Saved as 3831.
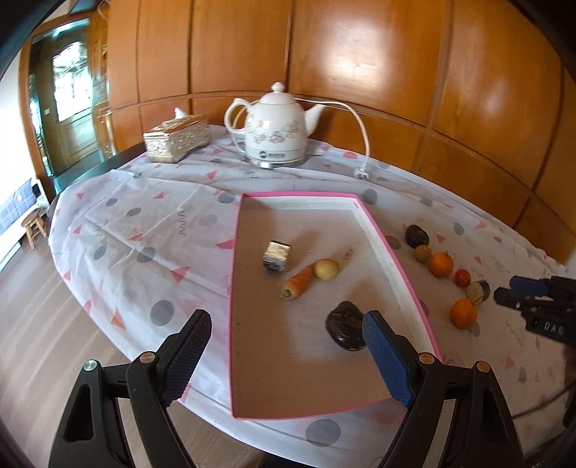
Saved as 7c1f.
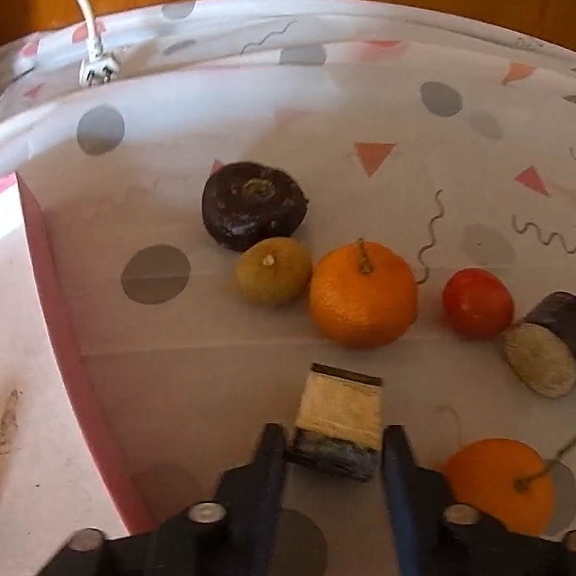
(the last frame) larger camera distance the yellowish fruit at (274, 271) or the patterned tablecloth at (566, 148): The patterned tablecloth.
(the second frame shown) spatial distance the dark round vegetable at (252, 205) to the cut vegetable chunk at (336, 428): 10 cm.
